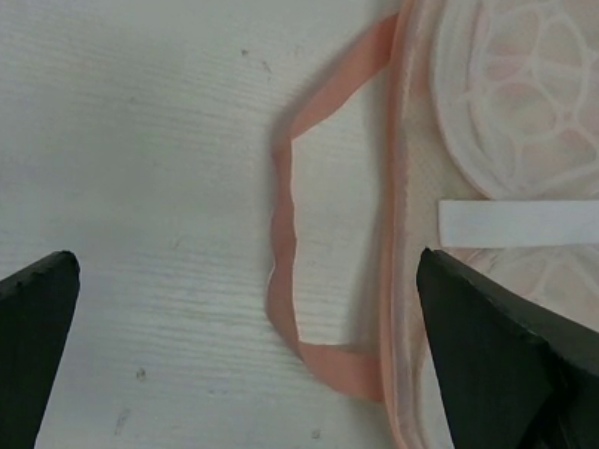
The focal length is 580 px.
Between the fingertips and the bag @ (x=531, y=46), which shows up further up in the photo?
the bag @ (x=531, y=46)
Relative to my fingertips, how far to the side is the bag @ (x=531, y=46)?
right by 143 millimeters
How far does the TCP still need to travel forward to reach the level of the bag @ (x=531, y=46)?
174 millimeters
